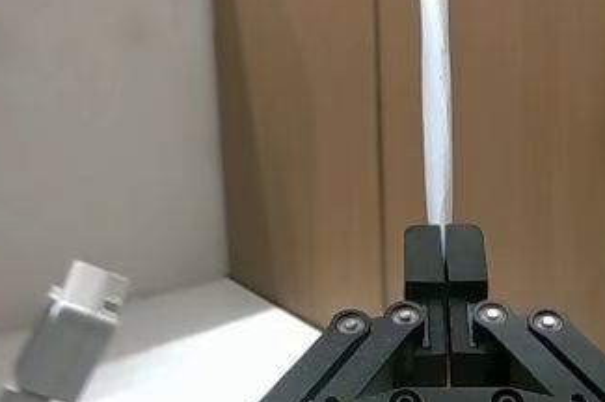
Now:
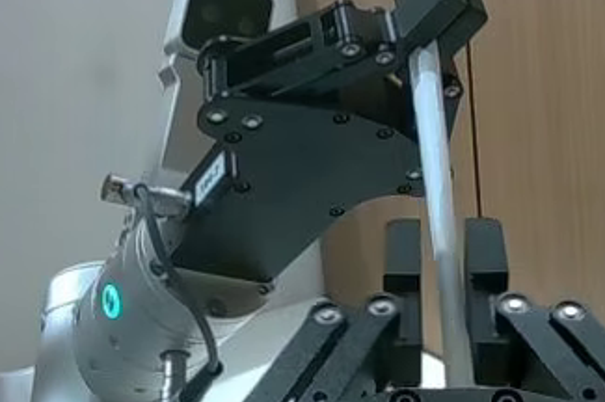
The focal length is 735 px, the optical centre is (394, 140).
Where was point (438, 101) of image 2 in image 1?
moved
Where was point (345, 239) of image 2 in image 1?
[251, 221]
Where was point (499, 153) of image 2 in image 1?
[403, 139]
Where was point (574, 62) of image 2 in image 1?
[475, 52]
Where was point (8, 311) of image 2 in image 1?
out of view
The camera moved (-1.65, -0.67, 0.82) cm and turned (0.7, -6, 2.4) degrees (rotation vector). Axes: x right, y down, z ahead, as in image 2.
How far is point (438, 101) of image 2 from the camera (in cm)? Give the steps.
Same point in image 1: it moved, so can't triangulate
Estimated depth ≈ 19.0 cm
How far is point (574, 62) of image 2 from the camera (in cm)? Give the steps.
Same point in image 1: (475, 52)
Lens distortion: small
Without the rotation = (475, 52) rotated by (-0.7, 6, -2.4) degrees = (550, 55)
Shift in x = 550 - 574 = -24 px
Pixels from centre = 550 - 394 = 156 px
Depth = (focal length × move right - pixels from centre × move ahead) / shift = (735 × (-1.65) - 156 × 0.82) / (-24) = (-1212.75 - 127.92) / (-24) = -1340.67 / (-24) = 55.9 cm
